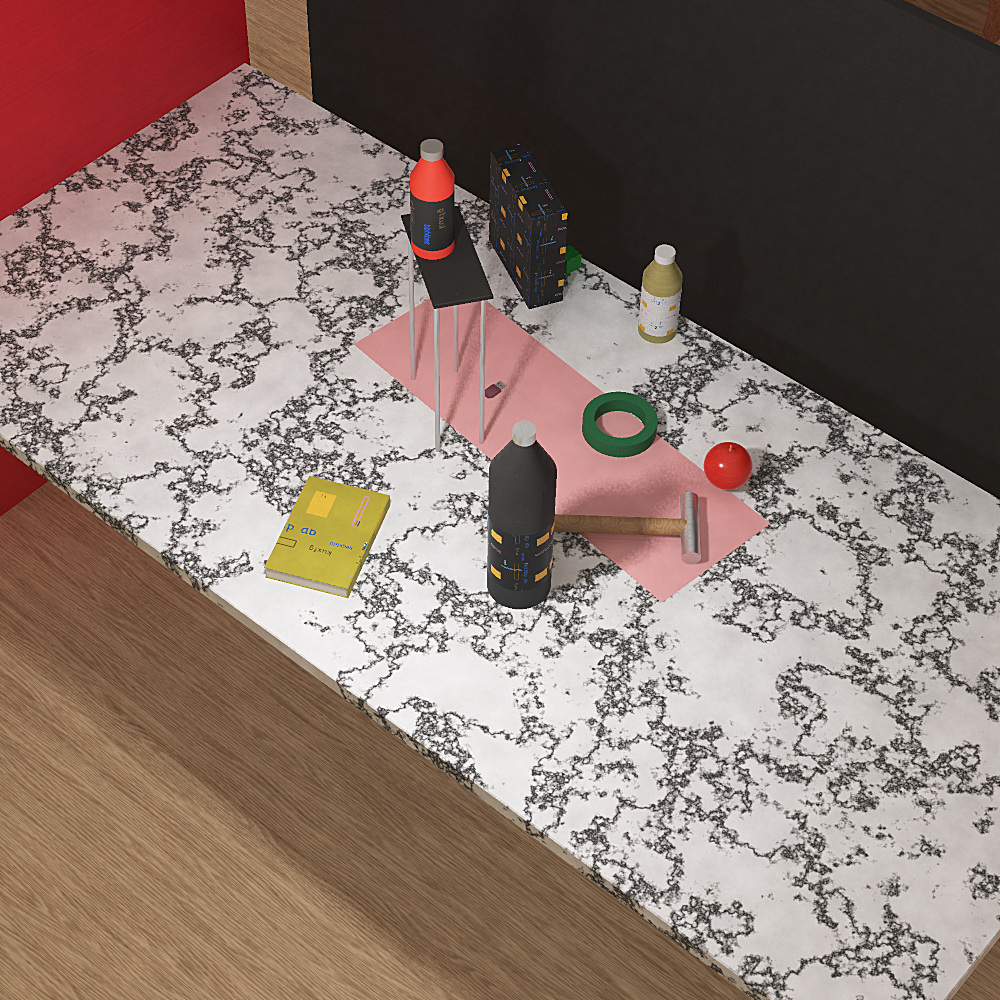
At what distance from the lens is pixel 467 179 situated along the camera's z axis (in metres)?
3.706

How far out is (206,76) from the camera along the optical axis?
3.576m

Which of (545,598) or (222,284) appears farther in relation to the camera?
(222,284)

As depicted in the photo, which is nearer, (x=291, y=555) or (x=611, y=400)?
(x=291, y=555)

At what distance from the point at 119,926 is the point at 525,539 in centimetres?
97.8

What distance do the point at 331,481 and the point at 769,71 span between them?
872 mm

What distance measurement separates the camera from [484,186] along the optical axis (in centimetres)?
368.5

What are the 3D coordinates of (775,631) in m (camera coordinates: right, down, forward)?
(0.371, 0.177, 2.843)

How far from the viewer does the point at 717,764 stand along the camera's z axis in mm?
2700

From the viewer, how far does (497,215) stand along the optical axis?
128.70 inches

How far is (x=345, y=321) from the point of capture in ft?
10.573

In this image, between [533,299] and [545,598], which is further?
[533,299]

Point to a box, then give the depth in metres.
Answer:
[527, 225], 3.138 metres

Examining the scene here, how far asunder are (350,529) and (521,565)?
27.3 centimetres

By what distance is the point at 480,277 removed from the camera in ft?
9.324

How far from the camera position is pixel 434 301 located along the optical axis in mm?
2810

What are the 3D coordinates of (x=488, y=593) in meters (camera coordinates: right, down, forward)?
(-0.016, 0.128, 2.878)

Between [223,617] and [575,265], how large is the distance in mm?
879
